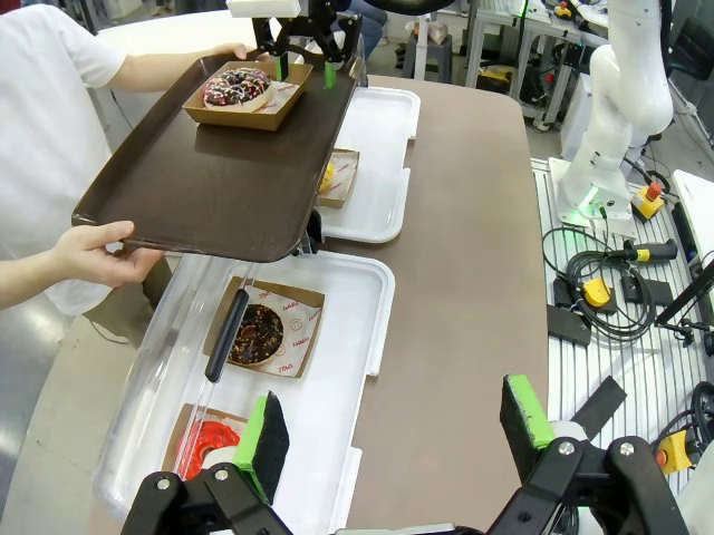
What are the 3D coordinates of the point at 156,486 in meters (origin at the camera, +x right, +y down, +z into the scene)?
(-0.052, 0.056, 0.086)

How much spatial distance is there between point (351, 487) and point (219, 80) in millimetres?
552

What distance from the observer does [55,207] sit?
52.0 centimetres

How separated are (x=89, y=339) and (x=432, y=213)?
1583 millimetres

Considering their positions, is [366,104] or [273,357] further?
[366,104]

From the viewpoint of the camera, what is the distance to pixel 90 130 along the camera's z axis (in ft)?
1.865

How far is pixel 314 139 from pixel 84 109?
43.8 cm

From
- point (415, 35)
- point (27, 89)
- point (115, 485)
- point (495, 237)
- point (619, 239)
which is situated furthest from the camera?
point (415, 35)

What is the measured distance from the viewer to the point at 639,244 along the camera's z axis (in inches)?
31.18

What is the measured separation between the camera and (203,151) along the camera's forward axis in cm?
47.9

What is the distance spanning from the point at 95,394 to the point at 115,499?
1349mm

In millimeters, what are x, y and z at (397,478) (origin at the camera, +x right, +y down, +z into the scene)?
(54, 259, 461)

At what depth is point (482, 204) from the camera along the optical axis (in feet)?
2.339

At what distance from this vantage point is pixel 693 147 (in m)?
2.328

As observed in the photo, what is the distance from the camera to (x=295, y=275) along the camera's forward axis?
615 millimetres

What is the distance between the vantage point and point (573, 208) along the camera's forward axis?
88.2cm

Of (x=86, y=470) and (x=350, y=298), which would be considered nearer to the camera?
(x=350, y=298)
